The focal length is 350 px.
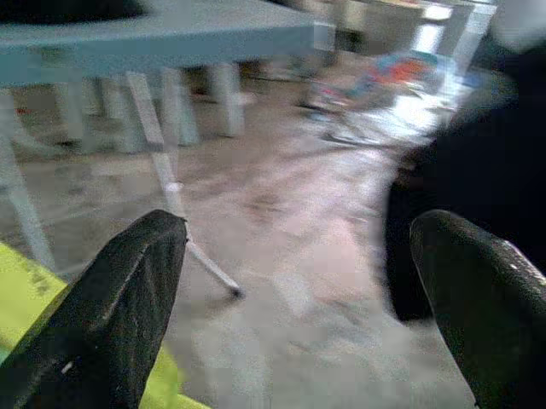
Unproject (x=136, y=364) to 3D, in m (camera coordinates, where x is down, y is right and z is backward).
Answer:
(0.033, -0.027, -0.069)

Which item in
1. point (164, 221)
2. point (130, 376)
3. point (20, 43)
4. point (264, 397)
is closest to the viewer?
point (130, 376)

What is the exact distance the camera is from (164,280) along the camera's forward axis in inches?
3.29

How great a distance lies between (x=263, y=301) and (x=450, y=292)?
0.915 meters

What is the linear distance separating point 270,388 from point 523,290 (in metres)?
0.844

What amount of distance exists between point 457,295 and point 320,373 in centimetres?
84.0

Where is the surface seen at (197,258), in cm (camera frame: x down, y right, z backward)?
(16.4, -21.4, -97.2)

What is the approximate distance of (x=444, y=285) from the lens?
3.35 inches

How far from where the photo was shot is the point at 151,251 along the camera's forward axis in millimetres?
75

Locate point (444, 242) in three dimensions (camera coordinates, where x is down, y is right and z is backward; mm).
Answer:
(10, 42, -85)

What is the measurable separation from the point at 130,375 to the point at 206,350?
862mm

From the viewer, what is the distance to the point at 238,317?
0.918 metres

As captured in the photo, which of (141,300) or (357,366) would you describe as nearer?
(141,300)

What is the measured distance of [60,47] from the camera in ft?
1.204

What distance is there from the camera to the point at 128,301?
0.209ft

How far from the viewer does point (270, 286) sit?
0.996 meters

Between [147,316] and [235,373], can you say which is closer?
[147,316]

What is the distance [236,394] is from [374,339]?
0.369 meters

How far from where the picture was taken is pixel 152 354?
0.258 feet

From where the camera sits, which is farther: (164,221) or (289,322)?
(289,322)

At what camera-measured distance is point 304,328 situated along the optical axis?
0.901 m

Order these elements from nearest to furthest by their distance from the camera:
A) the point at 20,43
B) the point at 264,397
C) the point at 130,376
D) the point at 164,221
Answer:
the point at 130,376, the point at 164,221, the point at 20,43, the point at 264,397
